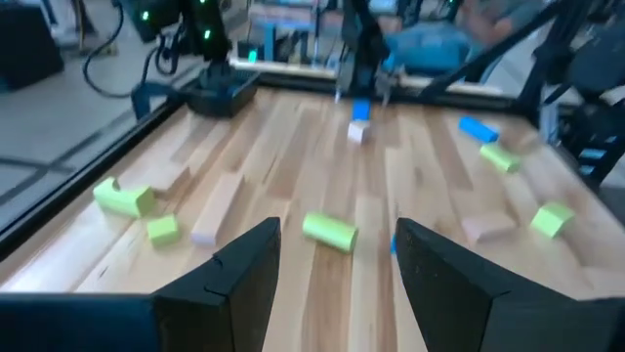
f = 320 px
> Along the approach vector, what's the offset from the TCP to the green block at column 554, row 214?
26.4 cm
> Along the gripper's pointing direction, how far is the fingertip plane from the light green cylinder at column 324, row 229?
23.0 cm
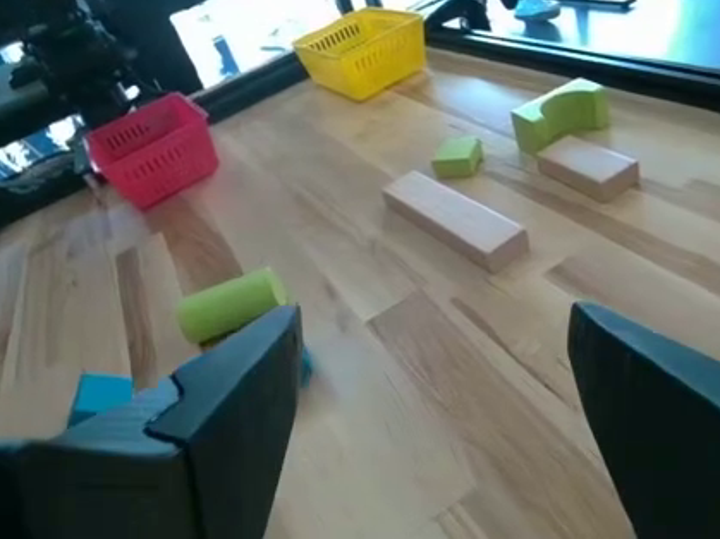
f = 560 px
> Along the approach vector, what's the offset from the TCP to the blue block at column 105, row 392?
16.7 cm
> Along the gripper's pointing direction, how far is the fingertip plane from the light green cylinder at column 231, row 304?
20.0 cm
